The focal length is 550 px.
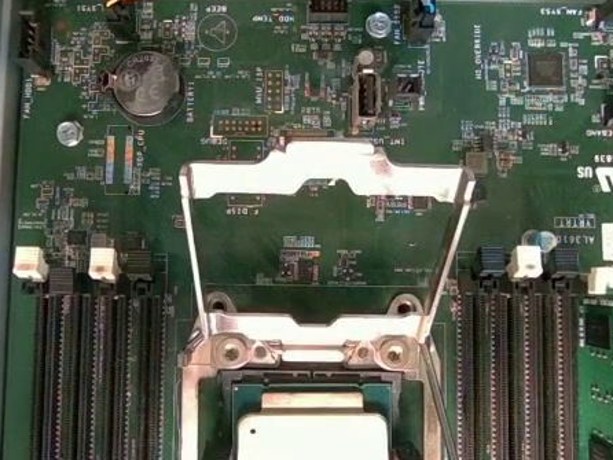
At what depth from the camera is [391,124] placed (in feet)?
0.553

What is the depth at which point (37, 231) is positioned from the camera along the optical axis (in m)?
0.161

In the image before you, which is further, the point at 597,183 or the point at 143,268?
the point at 597,183

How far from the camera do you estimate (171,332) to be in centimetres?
15.9

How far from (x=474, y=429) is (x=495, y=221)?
0.062m

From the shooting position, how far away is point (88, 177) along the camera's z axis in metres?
0.163

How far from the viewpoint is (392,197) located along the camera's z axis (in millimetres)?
167

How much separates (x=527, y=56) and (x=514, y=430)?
113 millimetres

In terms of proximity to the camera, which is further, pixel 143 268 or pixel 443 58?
pixel 443 58

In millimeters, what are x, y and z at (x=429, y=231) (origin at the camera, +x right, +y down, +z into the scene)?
(37, 0, 166)

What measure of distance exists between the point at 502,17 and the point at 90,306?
15.4cm

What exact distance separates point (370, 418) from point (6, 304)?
0.111m

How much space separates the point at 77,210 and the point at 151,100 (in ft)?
0.132

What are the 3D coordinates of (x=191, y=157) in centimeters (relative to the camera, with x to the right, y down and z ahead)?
(-3.5, -2.2, 16.5)

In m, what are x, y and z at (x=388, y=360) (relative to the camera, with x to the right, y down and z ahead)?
(0.024, 0.038, 0.158)

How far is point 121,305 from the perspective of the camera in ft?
0.512

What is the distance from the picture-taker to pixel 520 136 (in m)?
0.170

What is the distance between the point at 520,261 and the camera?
148 mm

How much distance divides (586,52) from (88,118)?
156mm

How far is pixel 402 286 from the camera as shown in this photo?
0.164 m
